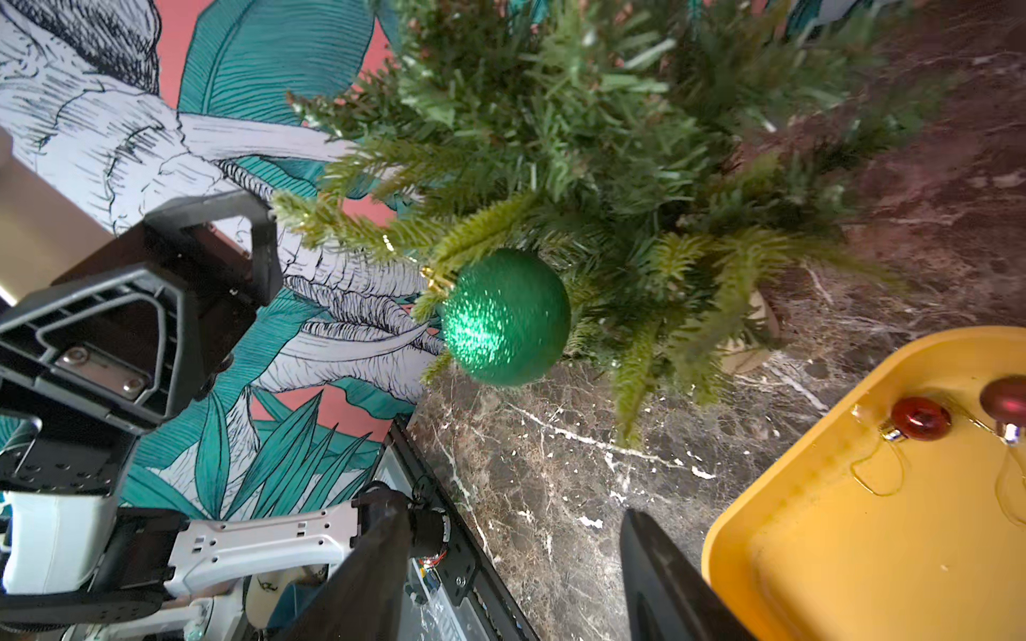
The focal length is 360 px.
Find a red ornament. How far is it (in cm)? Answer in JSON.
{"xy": [920, 419], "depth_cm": 24.2}
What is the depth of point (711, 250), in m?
0.151
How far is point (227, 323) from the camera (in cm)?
20.0
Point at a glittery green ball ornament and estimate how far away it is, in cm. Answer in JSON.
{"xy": [507, 305], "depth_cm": 13.2}
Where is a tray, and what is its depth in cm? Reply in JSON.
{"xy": [831, 562], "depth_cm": 26.4}
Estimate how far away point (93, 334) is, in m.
0.160
